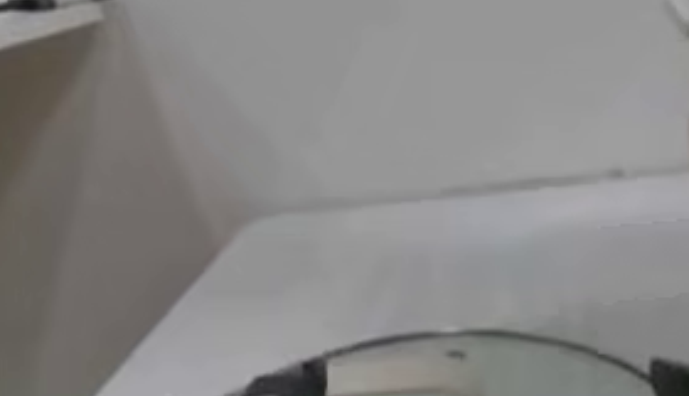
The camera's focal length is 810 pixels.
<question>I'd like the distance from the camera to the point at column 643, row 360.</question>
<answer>About 414 millimetres</answer>
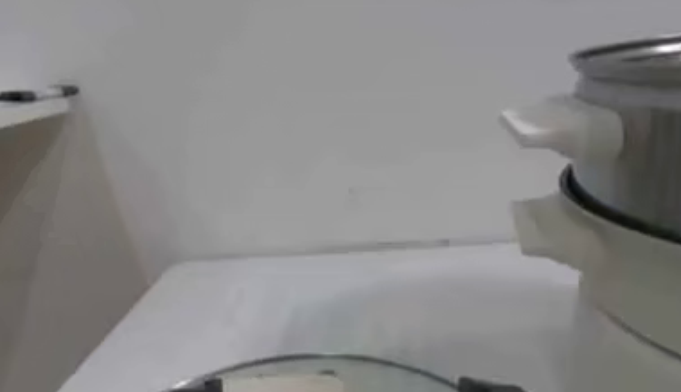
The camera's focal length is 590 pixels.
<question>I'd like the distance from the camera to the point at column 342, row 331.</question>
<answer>About 509 millimetres</answer>
